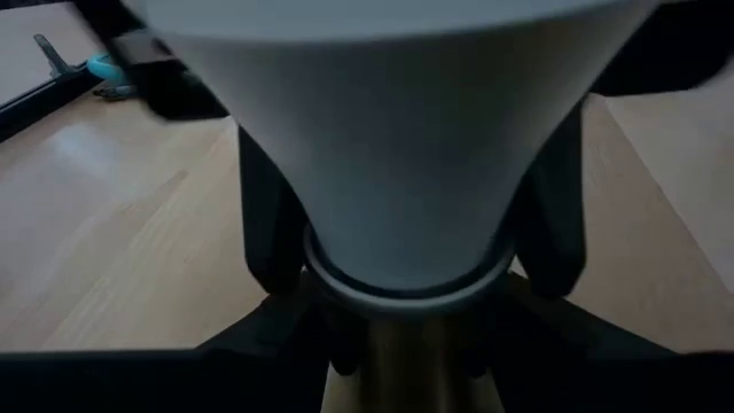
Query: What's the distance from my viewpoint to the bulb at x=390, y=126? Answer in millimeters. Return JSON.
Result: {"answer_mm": 44}
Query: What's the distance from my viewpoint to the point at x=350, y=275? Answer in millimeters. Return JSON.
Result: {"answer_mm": 77}
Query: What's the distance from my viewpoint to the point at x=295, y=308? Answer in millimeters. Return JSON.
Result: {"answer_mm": 73}
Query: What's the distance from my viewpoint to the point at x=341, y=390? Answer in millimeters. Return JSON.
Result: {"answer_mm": 114}
